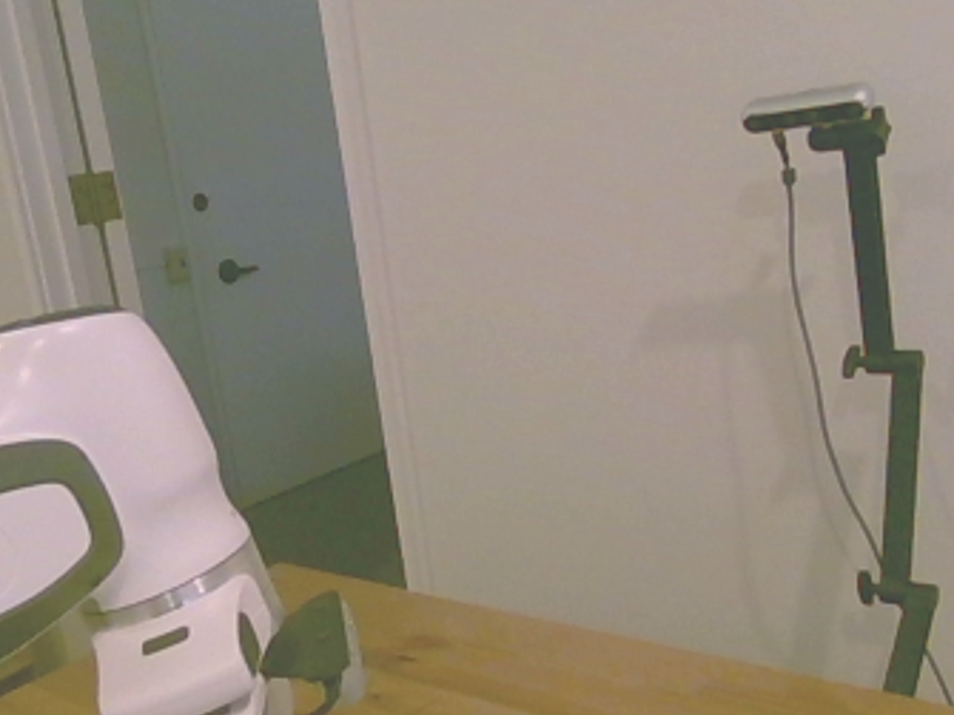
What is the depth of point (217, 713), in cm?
47.0
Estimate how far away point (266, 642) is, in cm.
51.3
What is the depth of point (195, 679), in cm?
46.0
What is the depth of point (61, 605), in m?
0.46
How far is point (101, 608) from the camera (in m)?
0.51
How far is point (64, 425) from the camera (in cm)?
47.1
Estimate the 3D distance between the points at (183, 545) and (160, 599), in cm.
2.6
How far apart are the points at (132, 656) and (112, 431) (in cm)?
9.8
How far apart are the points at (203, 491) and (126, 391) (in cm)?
5.8
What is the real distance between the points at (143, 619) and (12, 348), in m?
0.13
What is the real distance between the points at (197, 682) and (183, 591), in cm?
5.1
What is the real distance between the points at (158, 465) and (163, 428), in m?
0.02
